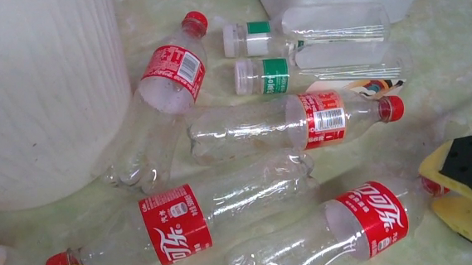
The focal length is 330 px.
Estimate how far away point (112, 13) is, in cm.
26.6
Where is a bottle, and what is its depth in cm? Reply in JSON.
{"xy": [309, 120], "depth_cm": 32.7}
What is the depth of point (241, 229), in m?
0.33
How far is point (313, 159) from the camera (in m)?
0.37
